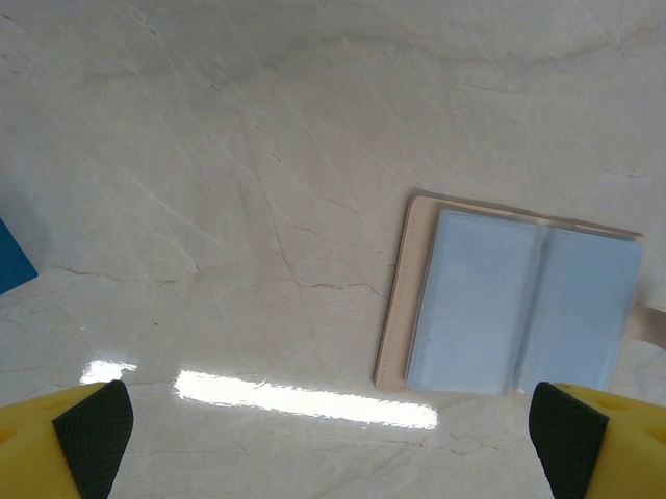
Input: From this vantage point, how far off is the spot at pixel x=629, y=21 in centimetres? Just the number.
Output: 22.0
Input: From this vantage point, how far off is the spot at pixel x=291, y=256 in centimetres? Just the number.
Output: 19.8
Input: From this vantage point, how far off is the spot at pixel x=610, y=371 in centimetres? Just the number.
Output: 25.3
Input: From this vantage point, how far off is the spot at pixel x=634, y=92 in centimetres? Just the number.
Output: 22.8
Input: From this vantage point, how far off is the spot at pixel x=338, y=387 in centimetres? Just the number.
Output: 21.4
Input: From this vantage point, how far off is the spot at pixel x=181, y=450 in centimetres? Just the number.
Output: 20.0
Input: Guess how far the spot at pixel x=515, y=258 is from the lens. Give it in centimetres. Just the number.
Output: 21.8
